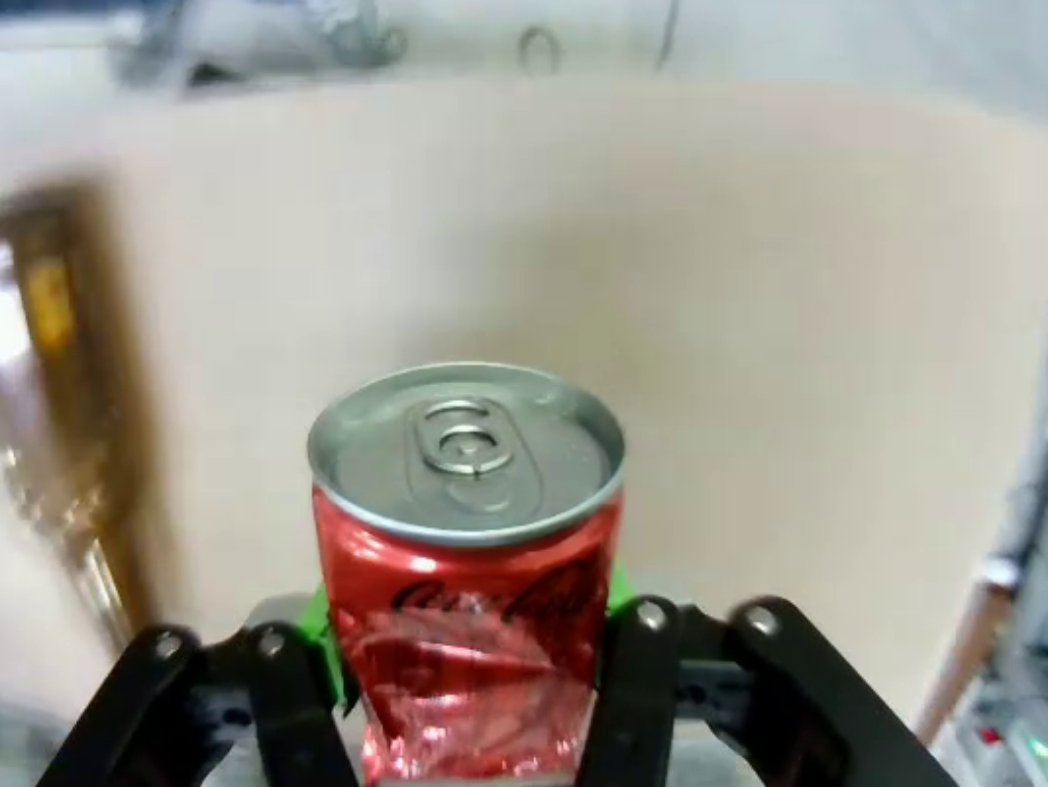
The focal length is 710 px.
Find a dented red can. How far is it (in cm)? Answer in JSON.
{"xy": [468, 562], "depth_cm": 10.0}
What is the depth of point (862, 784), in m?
0.068
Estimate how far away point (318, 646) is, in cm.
10.5
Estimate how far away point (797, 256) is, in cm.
18.6
